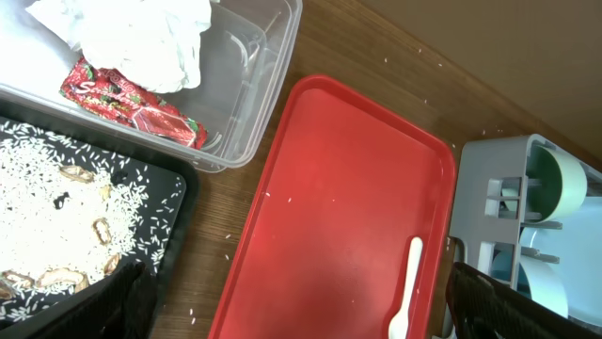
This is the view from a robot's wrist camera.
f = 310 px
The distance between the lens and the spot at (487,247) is 43 centimetres.
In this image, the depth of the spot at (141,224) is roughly 31 centimetres.
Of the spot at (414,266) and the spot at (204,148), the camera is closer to the spot at (204,148).
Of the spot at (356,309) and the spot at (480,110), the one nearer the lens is the spot at (356,309).
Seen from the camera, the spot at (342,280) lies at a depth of 40 centimetres.
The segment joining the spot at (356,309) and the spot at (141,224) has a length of 28 centimetres.
